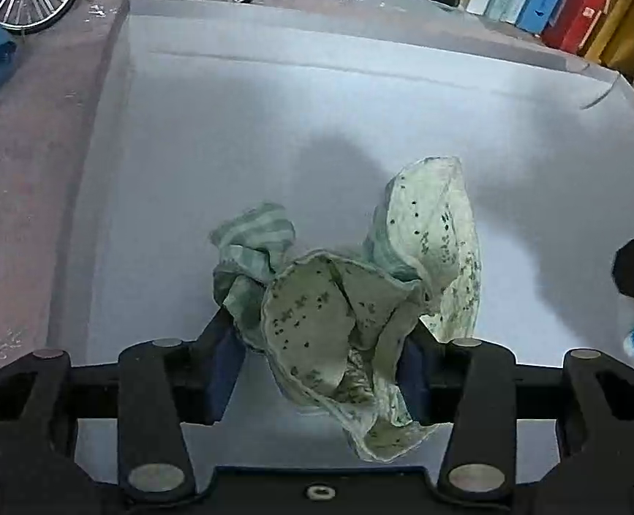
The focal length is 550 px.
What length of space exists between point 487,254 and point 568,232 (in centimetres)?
5.2

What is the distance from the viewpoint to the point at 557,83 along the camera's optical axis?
0.961 ft

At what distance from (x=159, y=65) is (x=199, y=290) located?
0.399ft

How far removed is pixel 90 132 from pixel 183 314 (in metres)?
0.070

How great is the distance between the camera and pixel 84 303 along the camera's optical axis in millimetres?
153

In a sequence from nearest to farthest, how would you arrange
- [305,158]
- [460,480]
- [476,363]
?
[460,480]
[476,363]
[305,158]

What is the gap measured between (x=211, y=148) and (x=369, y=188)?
68 mm

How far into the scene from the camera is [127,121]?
0.213 meters

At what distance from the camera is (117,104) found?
0.205m

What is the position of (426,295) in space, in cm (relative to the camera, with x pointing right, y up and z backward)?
(2.6, -0.9, -12.8)

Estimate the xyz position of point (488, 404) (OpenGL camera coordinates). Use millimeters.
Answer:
(26, -23, -80)

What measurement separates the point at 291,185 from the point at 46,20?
16.0 centimetres

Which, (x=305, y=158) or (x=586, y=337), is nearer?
(x=586, y=337)

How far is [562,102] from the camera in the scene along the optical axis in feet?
0.986

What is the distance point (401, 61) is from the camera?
270mm

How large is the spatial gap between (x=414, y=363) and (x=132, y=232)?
0.380 ft

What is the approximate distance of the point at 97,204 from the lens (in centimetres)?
17.6

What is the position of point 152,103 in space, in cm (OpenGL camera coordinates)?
(-7.2, 6.6, -22.3)

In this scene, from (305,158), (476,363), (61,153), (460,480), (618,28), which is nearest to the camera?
(460,480)

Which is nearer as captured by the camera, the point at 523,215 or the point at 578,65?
the point at 523,215

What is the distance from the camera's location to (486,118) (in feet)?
0.901

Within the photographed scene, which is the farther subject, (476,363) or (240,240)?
(240,240)

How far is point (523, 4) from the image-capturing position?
1.201 feet
